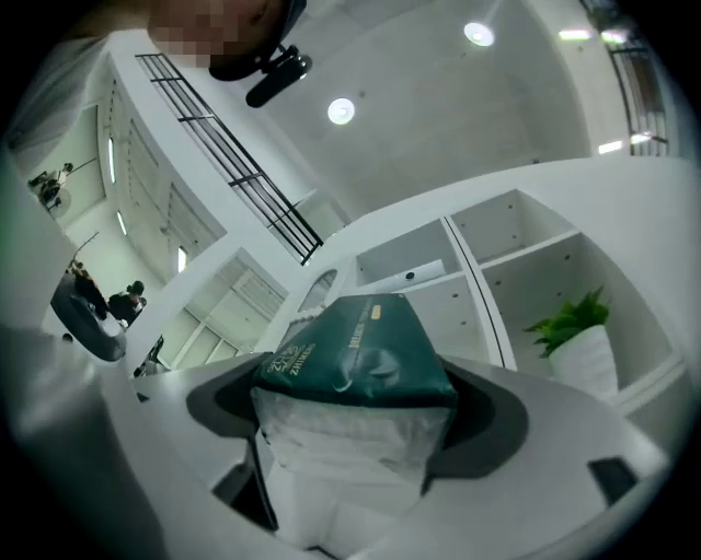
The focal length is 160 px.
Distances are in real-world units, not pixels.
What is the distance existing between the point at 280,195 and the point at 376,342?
306.8cm

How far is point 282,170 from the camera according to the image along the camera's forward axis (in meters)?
3.00

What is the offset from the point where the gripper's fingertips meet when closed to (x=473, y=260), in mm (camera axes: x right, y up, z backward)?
(278, 89, -213)

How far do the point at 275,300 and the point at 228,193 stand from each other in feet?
5.66

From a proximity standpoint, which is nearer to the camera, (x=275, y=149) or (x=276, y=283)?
(x=276, y=283)

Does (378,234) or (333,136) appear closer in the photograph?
(378,234)

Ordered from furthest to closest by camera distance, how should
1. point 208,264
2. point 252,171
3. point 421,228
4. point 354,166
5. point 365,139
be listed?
point 354,166 > point 365,139 > point 252,171 > point 208,264 > point 421,228

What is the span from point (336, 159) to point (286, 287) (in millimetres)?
2966

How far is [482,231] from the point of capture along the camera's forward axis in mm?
495

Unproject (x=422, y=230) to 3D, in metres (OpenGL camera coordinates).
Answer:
(0.265, 0.176, -0.583)

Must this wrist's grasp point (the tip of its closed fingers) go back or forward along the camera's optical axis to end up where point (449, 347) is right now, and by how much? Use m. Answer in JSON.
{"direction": "forward", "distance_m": 0.332}

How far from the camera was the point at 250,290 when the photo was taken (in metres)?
2.56

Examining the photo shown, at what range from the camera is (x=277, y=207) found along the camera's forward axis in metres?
2.43

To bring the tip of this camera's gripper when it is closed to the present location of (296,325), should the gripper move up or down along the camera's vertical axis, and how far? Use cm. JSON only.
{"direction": "down", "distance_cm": 13.1}

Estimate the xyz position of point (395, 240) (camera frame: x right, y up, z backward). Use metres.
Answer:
(0.177, 0.148, -0.642)

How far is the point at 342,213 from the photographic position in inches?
154.80

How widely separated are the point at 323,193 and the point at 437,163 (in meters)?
2.55

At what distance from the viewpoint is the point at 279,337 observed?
0.60 metres

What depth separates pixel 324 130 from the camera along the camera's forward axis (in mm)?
2750

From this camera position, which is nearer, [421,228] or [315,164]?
[421,228]

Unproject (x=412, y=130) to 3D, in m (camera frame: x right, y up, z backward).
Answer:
(1.138, 2.757, -2.403)

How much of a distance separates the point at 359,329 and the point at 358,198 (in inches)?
157.49

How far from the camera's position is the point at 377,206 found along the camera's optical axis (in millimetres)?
3694

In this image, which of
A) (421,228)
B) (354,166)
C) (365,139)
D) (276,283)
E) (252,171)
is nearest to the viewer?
(421,228)

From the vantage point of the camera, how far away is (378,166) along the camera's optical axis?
3.07 m

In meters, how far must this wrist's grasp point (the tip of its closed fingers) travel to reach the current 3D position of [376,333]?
0.03

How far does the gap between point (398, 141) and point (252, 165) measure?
2702mm
